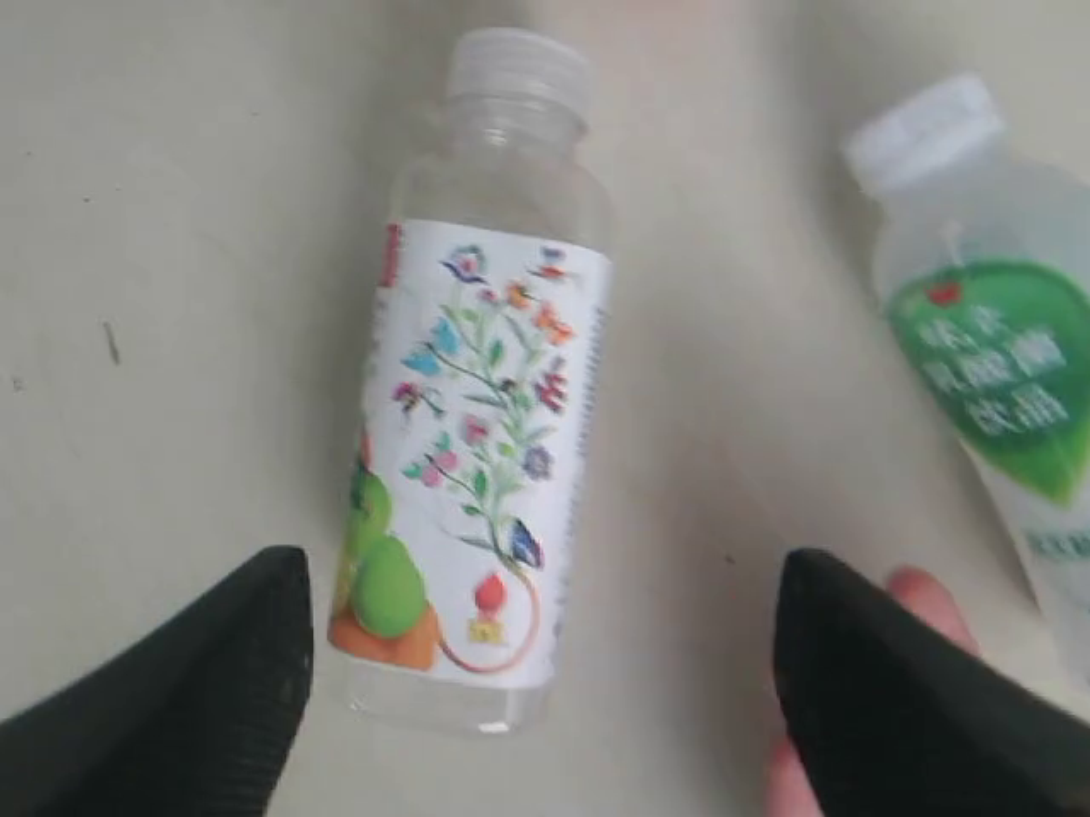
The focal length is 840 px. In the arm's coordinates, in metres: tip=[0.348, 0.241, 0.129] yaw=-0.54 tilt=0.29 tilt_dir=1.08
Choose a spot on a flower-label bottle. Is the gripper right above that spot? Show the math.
Flower-label bottle: at (476, 460)
Going straight down, the gripper lands at: (538, 482)
Gap right in the image ≈ -0.015 m
Gap up in the image ≈ 0.006 m
Image right, in the arm's axes = (cos(yaw), sin(yaw)) = (cos(-0.54), sin(-0.54)) = (0.858, -0.514)
Image up, in the arm's axes = (-sin(yaw), cos(yaw)) = (0.514, 0.858)
Move = gap right * image right + gap up * image up = -0.015 * (0.858, -0.514) + 0.006 * (0.514, 0.858) = (-0.010, 0.013) m
New position = tip + move = (0.348, 0.241) + (-0.010, 0.013) = (0.338, 0.254) m
Length of the move = sqrt((-0.010)^2 + 0.013^2) = 0.016 m
Lined up (within 0.02 m)? 0.016 < 0.02, so yes
